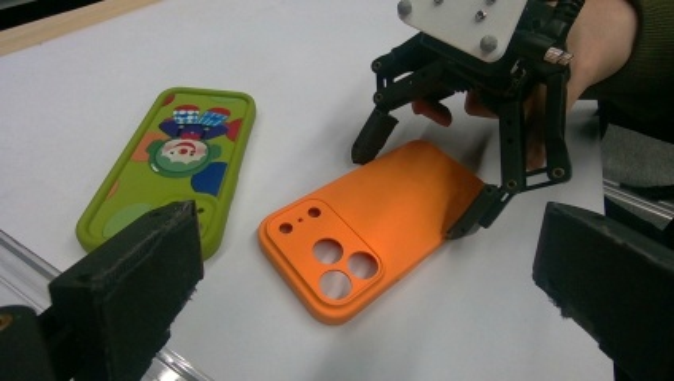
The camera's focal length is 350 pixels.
Side to side, the width of the orange phone case seen at x=374, y=215 is about 7.6cm.
The green phone case seen at x=170, y=170 and the orange phone case seen at x=374, y=215 are 13.2cm apart.
The depth of the orange phone case seen at x=374, y=215 is 21.3cm.
